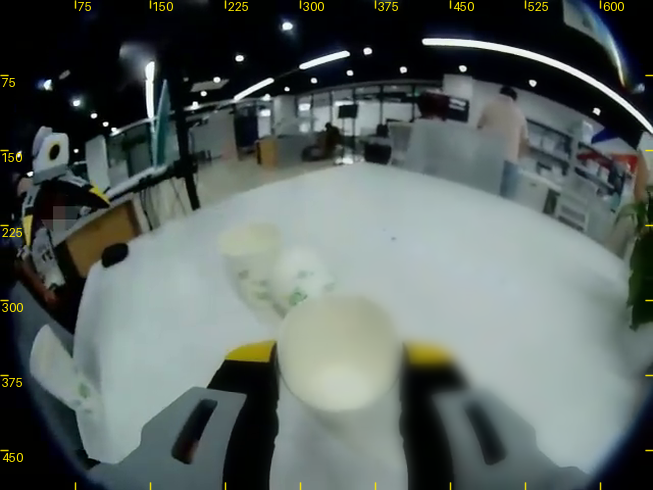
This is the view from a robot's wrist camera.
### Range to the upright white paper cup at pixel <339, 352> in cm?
9.9cm

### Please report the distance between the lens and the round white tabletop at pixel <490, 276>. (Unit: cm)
27.9cm

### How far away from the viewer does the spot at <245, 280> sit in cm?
21.5cm

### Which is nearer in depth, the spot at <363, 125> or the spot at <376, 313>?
the spot at <376, 313>

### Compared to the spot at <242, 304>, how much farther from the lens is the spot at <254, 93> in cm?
433.4cm

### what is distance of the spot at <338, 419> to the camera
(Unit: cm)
13.4cm

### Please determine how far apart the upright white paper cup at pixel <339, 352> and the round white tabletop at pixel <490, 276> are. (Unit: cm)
30.0cm

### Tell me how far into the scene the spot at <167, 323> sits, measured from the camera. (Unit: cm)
20.3cm

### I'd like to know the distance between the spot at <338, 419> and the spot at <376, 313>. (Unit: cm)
10.5cm

